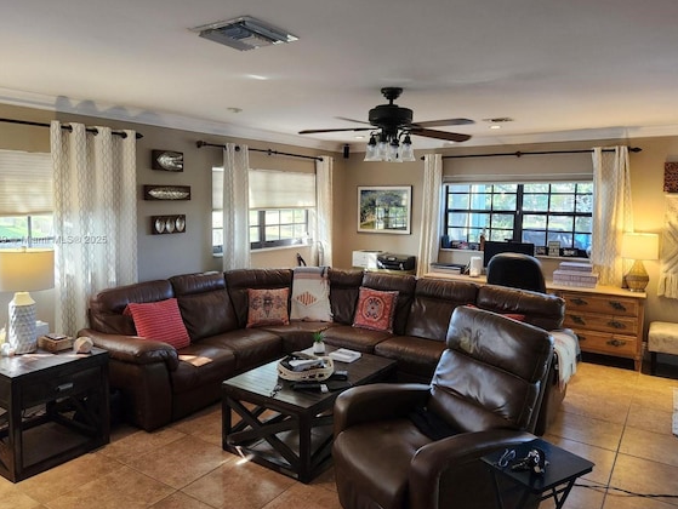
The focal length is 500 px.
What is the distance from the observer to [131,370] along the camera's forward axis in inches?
139

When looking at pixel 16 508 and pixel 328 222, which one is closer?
pixel 16 508

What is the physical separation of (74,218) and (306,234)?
326cm

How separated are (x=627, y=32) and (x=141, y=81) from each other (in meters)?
2.79

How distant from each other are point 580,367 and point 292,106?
382 centimetres

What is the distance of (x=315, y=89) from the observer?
3425 millimetres

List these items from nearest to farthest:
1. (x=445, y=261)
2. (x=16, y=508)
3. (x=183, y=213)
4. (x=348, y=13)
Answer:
(x=348, y=13)
(x=16, y=508)
(x=183, y=213)
(x=445, y=261)

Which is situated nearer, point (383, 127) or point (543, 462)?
point (543, 462)

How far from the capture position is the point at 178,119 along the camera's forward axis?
475 centimetres

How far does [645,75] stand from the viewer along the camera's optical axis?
297 centimetres

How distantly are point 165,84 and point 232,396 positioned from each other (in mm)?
2108

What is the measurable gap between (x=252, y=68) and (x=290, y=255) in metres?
3.70

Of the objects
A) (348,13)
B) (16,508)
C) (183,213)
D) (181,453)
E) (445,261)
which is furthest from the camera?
(445,261)

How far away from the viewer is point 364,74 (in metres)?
3.00

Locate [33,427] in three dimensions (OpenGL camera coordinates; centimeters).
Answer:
(-216, -122, -361)

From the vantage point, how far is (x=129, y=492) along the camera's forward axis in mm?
2880

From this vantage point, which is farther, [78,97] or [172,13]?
[78,97]

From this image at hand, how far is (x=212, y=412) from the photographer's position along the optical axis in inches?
156

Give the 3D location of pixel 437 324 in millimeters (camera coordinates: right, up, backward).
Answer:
(881, -624, -4543)

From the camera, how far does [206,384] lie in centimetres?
392

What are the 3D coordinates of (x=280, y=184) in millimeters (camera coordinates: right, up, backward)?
(-706, 847, -6080)

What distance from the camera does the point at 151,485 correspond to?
9.68ft

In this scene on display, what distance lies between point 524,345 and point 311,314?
2.77 m
